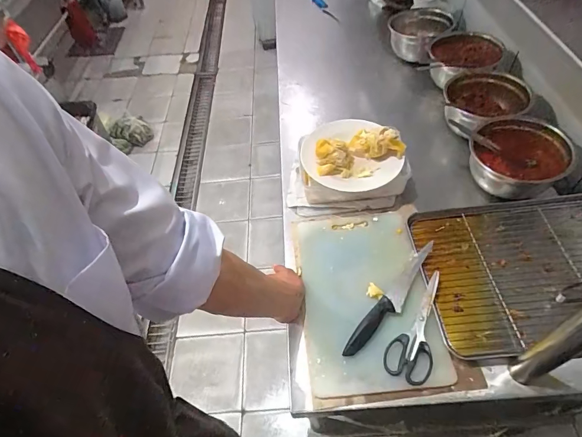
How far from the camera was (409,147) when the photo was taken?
3.457 ft

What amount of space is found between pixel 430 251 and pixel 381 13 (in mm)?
1124

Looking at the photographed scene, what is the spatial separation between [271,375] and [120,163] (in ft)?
4.19

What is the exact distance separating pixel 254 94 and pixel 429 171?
1730mm

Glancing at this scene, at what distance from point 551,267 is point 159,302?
0.70m

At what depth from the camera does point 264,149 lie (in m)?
2.28

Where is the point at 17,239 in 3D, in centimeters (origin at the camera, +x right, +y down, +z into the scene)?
(-15.8, 1.2, 20.9)

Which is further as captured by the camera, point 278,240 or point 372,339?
point 278,240

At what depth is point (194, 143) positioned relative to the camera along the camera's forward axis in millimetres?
2600

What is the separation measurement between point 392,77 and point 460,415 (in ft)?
2.97

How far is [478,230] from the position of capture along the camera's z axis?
73.6cm

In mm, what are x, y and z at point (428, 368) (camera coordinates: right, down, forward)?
(221, 239, 578)

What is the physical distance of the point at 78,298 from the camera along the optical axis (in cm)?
24.3

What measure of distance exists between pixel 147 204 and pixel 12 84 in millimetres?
133

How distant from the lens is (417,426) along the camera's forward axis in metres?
0.84

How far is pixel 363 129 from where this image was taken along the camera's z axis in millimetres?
827

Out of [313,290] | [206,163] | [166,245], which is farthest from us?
[206,163]

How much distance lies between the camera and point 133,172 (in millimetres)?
333

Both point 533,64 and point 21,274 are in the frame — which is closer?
point 21,274

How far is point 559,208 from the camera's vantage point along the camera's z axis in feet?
2.44

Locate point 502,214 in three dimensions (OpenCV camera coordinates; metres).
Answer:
(0.434, -0.008, 0.742)

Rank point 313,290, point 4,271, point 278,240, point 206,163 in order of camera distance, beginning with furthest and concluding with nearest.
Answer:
1. point 206,163
2. point 278,240
3. point 313,290
4. point 4,271

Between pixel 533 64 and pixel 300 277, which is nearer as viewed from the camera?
pixel 300 277
